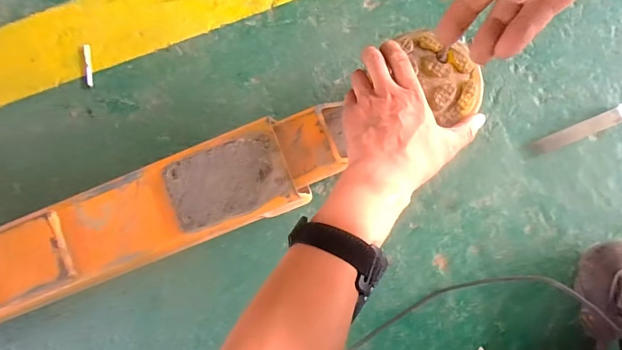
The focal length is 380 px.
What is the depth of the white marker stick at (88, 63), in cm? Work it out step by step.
Endpoints: (86, 44), (90, 87)
True size ≈ 6.6 cm
Apparent size = sqrt((90 - 86)^2 + (87 - 44)^2) = 43 px
Distance from the camera = focal length * true size / apparent size = 380 * 6.6 / 43 = 58.3 cm
